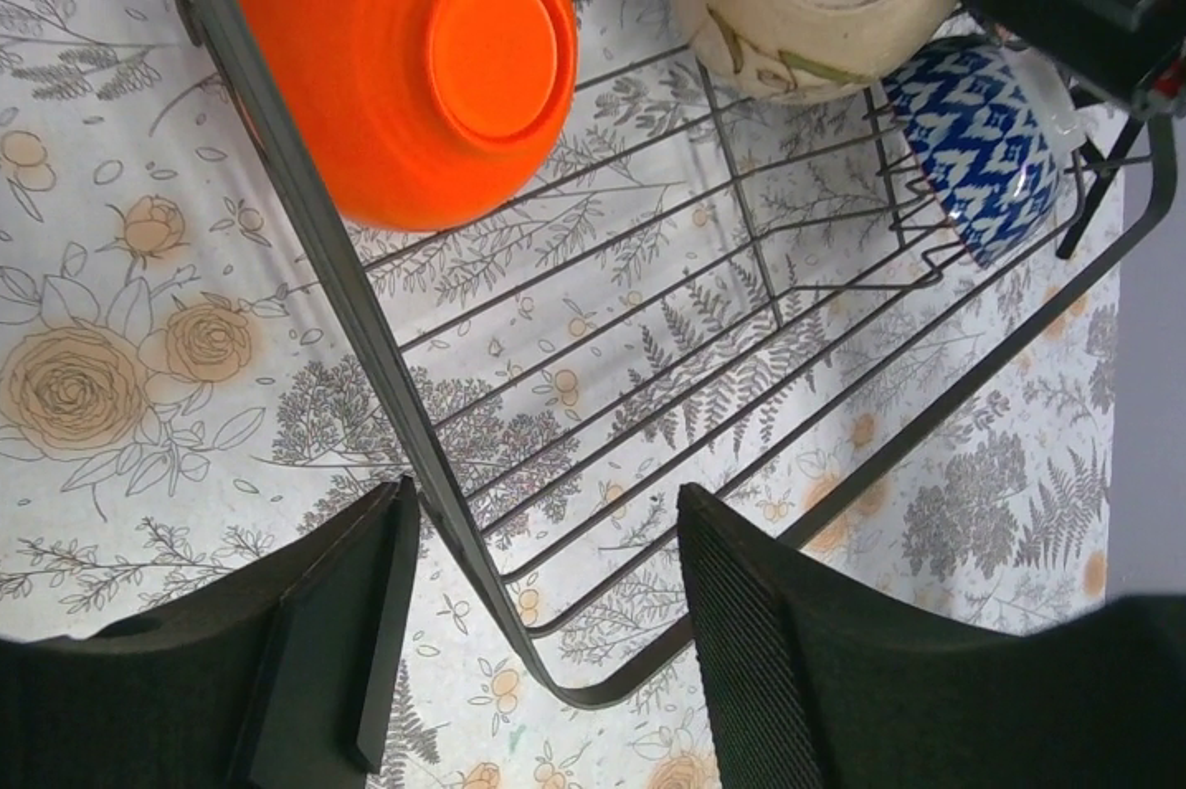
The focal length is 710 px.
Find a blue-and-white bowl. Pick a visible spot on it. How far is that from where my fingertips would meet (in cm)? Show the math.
Where the fingertips would meet: pixel (543, 490), depth ≈ 14.9 cm
Blue-and-white bowl: pixel (980, 146), depth ≈ 29.4 cm
Forward = object depth − fingertip depth = 29.4 − 14.9 = 14.5 cm
Right of the fingertips ≈ 18.0 cm
Down from the fingertips ≈ -12.5 cm
Distance = √(forward² + right² + down²) = √(14.5² + 18.0² + (-12.5)²) = 26.3 cm
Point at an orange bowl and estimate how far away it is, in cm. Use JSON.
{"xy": [425, 83], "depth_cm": 18.5}
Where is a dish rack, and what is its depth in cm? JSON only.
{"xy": [664, 393], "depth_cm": 34.0}
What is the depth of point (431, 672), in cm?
28.7
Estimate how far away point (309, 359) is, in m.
0.254
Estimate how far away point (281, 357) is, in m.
0.249
